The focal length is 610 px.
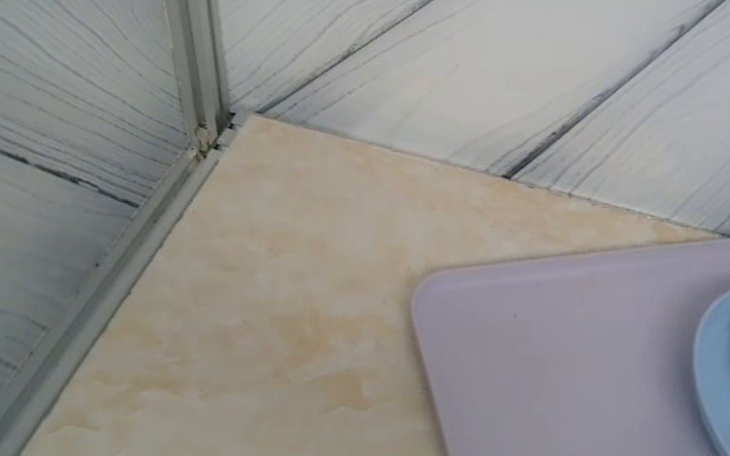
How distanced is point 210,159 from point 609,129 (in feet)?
1.033

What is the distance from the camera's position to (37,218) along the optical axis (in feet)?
1.302

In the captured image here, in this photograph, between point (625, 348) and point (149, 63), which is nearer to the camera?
point (625, 348)

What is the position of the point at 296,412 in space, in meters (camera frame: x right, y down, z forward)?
(-0.038, 0.100, 0.357)

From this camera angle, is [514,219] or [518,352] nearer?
[518,352]

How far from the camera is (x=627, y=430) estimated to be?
0.357 metres

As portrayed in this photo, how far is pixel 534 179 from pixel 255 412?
0.281 meters

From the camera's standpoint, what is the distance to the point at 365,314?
0.404 meters

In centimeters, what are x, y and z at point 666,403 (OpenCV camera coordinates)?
(19.2, 10.4, 37.1)

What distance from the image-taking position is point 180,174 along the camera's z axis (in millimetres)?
485

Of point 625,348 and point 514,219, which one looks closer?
point 625,348

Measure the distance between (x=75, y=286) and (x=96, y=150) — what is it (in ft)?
0.282

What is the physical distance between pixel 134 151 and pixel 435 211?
0.742ft

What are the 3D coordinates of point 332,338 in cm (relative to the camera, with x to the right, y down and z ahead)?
(-1.8, 6.6, 39.0)

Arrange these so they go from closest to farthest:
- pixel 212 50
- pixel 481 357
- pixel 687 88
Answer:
pixel 481 357 → pixel 687 88 → pixel 212 50

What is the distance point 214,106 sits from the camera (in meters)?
0.497

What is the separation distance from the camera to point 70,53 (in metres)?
0.402

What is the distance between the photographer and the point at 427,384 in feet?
1.216

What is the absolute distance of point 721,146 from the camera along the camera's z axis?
0.444 m

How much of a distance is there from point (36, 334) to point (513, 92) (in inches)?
14.24

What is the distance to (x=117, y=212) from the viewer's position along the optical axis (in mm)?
450

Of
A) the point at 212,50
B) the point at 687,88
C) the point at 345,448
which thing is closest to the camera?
the point at 345,448

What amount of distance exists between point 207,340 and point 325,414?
0.087 meters
